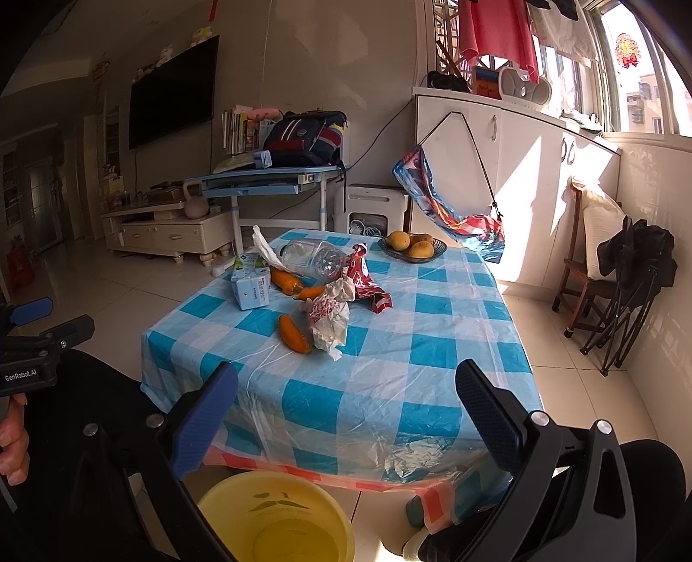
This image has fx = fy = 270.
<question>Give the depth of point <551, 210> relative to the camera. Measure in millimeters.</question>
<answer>It's roughly 984 millimeters from the lens.</answer>
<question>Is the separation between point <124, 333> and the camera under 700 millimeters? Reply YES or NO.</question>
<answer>NO</answer>
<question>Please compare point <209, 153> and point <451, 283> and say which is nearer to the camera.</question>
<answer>Point <451, 283> sits closer.</answer>
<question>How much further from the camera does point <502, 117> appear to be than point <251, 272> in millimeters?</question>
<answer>Something like 470 millimeters.</answer>
